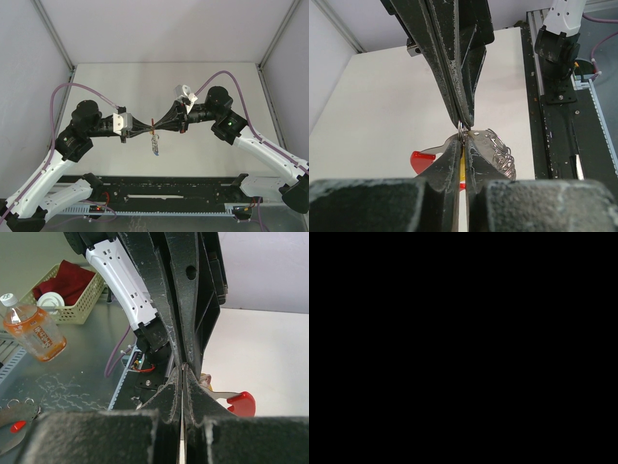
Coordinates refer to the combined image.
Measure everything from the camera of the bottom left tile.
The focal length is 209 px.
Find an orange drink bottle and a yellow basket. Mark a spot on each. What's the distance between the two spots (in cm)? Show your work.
Orange drink bottle: at (34, 335), depth ≈ 53.6 cm
Yellow basket: at (67, 292), depth ≈ 75.9 cm
Offset across the image ≈ 17.9 cm
Depth offset = 75.9 − 53.6 = 22.3 cm
Distance = √(offset across the image² + depth offset²) = √(17.9² + 22.3²) = 28.6 cm
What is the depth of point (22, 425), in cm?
48.2
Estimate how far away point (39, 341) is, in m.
0.553
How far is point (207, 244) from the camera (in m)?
0.168
